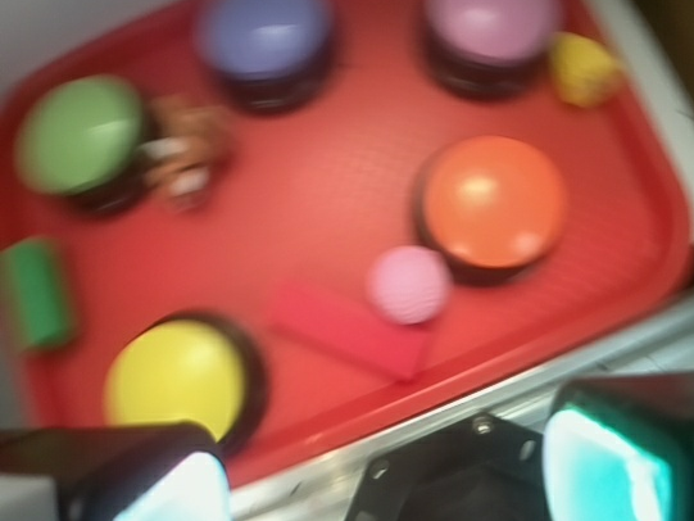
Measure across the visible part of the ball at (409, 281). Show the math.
True span ≈ 4.3 cm
Opposite edges: (409, 247), (409, 325)
Span in pixels = 325 - 247 = 78 px
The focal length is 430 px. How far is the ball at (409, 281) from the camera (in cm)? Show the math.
Depth = focal length · true span / span in pixels = 430 · 4.3 / 78 = 23.7 cm
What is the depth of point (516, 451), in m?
0.225
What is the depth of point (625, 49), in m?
0.278
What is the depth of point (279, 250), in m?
0.259
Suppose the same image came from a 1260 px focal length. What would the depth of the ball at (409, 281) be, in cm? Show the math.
Depth = focal length · true span / span in pixels = 1260 · 4.3 / 78 = 69.5 cm
